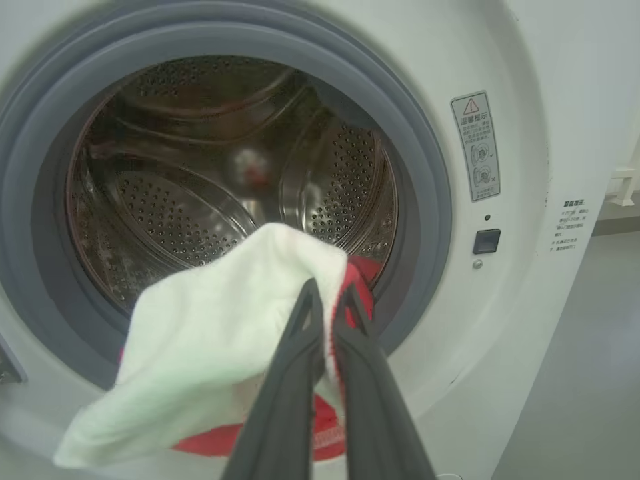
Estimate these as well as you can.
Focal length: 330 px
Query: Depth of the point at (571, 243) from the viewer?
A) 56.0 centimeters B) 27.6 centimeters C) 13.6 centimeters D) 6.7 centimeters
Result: B) 27.6 centimeters
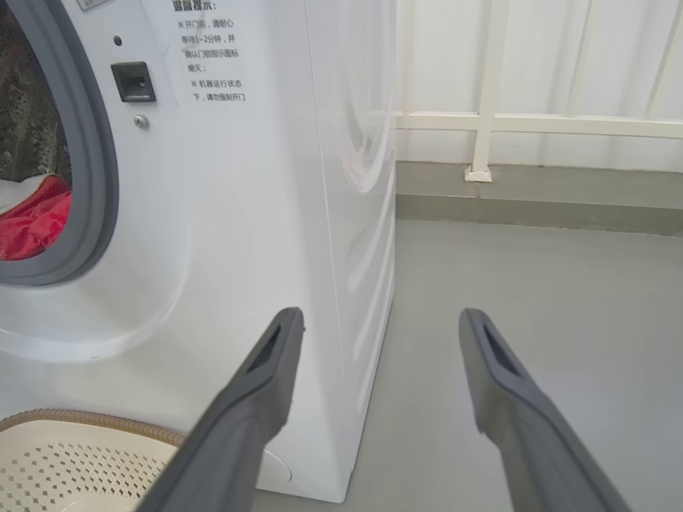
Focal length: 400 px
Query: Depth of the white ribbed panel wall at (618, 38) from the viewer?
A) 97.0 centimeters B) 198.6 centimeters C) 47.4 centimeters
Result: A) 97.0 centimeters
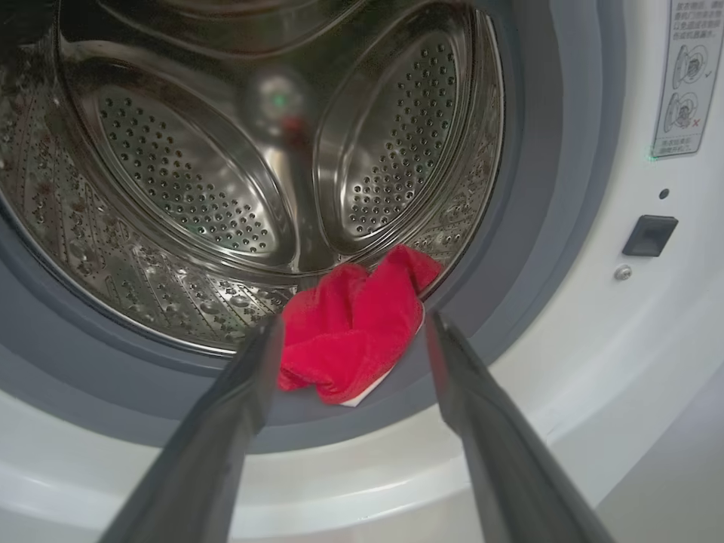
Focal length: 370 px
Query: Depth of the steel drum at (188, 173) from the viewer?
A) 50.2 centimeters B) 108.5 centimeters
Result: A) 50.2 centimeters
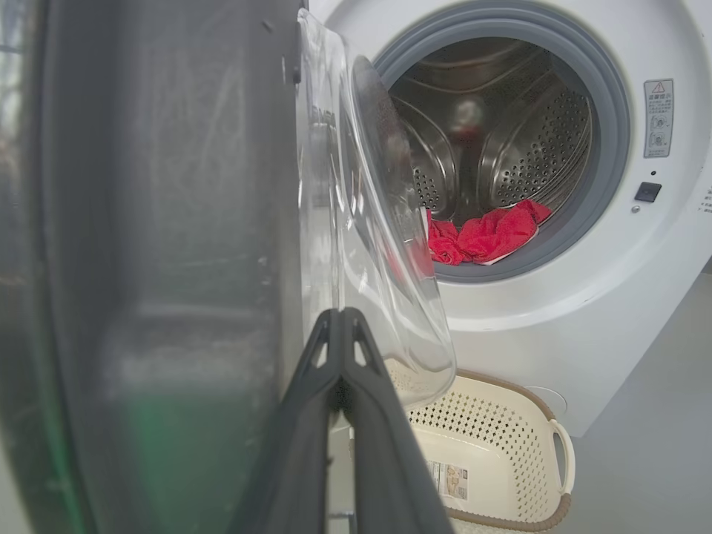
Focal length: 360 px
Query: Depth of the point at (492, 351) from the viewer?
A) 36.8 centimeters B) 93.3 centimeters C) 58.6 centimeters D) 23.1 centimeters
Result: C) 58.6 centimeters
